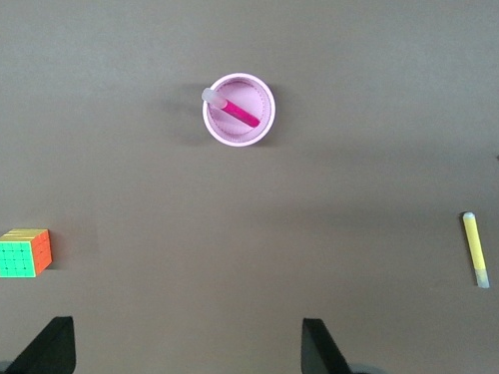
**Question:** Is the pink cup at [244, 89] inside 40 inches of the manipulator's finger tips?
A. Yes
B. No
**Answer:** A.

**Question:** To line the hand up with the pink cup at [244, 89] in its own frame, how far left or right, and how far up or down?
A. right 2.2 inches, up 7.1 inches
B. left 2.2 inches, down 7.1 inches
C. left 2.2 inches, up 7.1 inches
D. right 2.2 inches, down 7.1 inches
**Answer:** A.

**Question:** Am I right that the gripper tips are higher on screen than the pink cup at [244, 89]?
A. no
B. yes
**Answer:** A.

